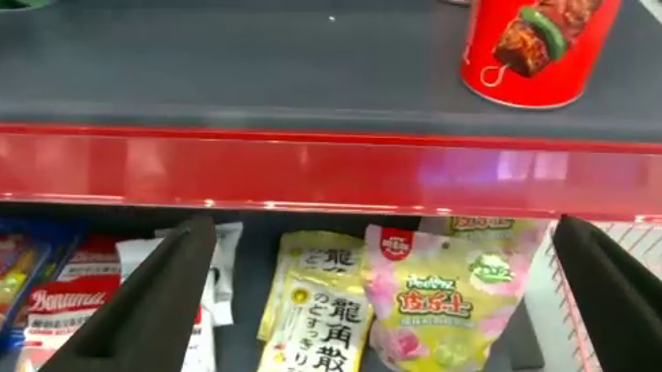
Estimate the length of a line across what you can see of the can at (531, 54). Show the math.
Actual span ≈ 6.2 cm
Endpoints: (463, 54), (597, 54)
Span in pixels = 597 - 463 = 134 px
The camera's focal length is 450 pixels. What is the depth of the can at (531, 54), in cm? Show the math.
Depth = focal length * actual span / span in pixels = 450 * 6.2 / 134 = 20.8 cm
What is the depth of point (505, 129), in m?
0.215
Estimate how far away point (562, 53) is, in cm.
20.0
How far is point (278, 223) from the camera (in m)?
0.697
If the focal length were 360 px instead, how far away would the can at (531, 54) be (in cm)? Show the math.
Depth = focal length * actual span / span in pixels = 360 * 6.2 / 134 = 16.7 cm
